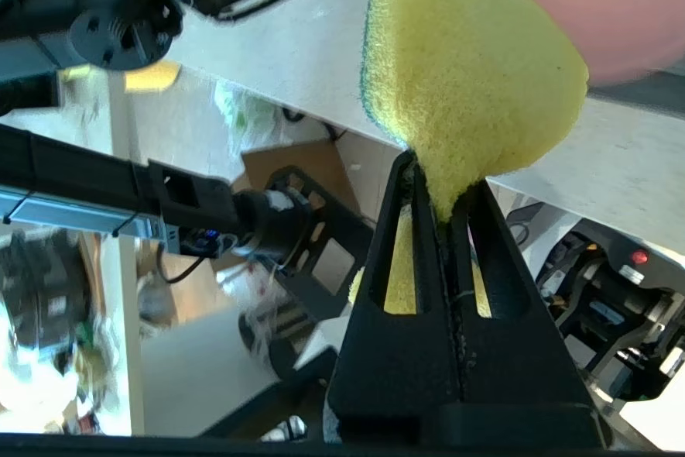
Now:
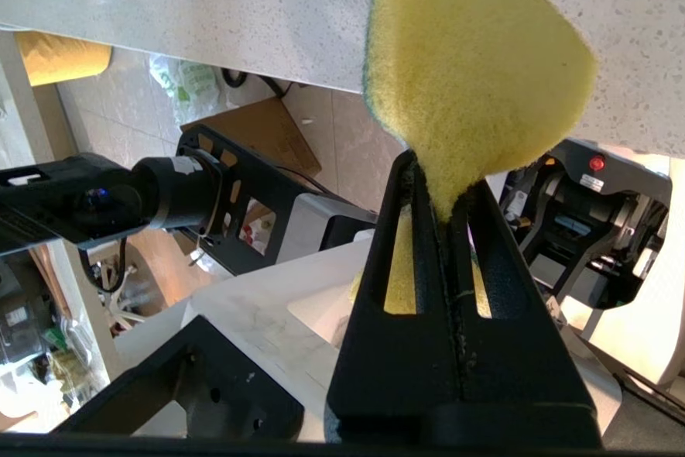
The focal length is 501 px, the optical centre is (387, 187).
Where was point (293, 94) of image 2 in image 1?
[346, 139]
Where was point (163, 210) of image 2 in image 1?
[256, 239]
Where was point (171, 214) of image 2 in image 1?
[261, 244]
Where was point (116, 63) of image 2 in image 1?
[181, 82]
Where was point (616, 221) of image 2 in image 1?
[650, 316]
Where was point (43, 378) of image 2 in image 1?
[62, 369]
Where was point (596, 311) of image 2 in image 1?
[617, 401]
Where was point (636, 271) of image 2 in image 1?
[663, 368]
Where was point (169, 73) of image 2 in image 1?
[232, 99]
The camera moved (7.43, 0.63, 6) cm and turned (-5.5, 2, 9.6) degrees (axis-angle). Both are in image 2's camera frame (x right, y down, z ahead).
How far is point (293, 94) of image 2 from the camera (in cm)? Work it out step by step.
Same point in image 1: (346, 139)
Lens distortion: small
With the camera's turn undone = (346, 139) rotated by (5.5, -2, -9.6) degrees = (316, 99)
Disparity in x = 316 - 293 = 23 px
Pixels from centre = 316 - 387 = -71 px
Depth = (focal length * move right - pixels from centre * move ahead) / disparity = (501 * 7.43 - (-71) * 6) / 23 = (3722.43 - (-426)) / 23 = 4148.43 / 23 = 180.4 cm
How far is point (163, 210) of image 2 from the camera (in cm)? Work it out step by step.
Same point in image 1: (256, 239)
Lens distortion: small
With the camera's turn undone = (256, 239) rotated by (5.5, -2, -9.6) degrees = (245, 214)
Disparity in x = 245 - 163 = 82 px
Pixels from centre = 245 - 387 = -142 px
Depth = (focal length * move right - pixels from centre * move ahead) / disparity = (501 * 7.43 - (-142) * 6) / 82 = (3722.43 - (-852)) / 82 = 4574.43 / 82 = 55.8 cm
